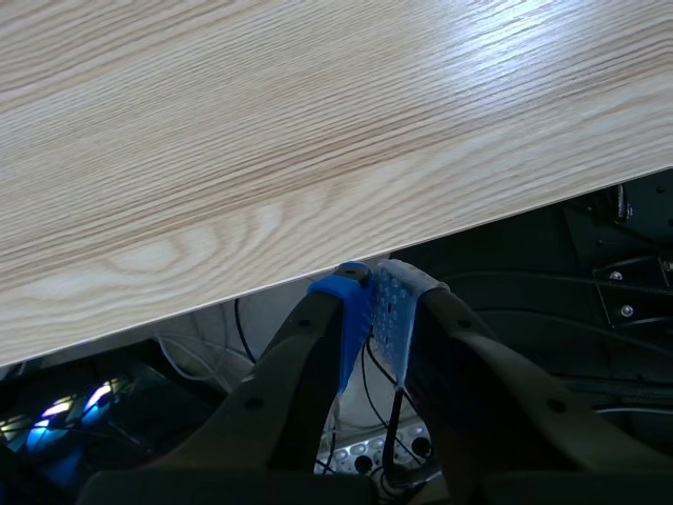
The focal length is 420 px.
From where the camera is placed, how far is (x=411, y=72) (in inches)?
6.71

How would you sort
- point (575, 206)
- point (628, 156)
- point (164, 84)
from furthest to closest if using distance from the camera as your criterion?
point (575, 206), point (164, 84), point (628, 156)

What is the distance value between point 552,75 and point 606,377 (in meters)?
0.314

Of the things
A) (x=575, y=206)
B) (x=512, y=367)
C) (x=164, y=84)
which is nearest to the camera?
(x=512, y=367)

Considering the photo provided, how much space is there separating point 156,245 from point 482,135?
0.492 ft

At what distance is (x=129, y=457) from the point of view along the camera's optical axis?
823 mm

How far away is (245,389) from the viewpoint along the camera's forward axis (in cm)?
6.7

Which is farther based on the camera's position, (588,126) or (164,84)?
(164,84)

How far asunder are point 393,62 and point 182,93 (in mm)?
96

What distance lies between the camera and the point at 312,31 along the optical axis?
178mm

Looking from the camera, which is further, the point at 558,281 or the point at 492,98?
the point at 558,281

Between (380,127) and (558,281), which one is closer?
(380,127)

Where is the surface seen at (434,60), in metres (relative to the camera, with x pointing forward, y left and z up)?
(0.169, -0.039, 0.083)

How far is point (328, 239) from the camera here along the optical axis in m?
0.176

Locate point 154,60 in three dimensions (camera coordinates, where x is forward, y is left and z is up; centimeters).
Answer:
(19.0, 8.6, 9.3)

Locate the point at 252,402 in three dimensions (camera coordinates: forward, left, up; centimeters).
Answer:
(6.5, 1.4, -2.2)

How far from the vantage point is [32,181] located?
201 millimetres

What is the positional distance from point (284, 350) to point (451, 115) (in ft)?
0.430

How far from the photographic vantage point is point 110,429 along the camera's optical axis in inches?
32.68

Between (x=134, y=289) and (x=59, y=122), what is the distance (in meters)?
0.091

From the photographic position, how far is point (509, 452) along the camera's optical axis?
6.7 centimetres

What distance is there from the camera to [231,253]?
0.183 metres

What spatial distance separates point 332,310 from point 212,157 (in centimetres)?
12.4
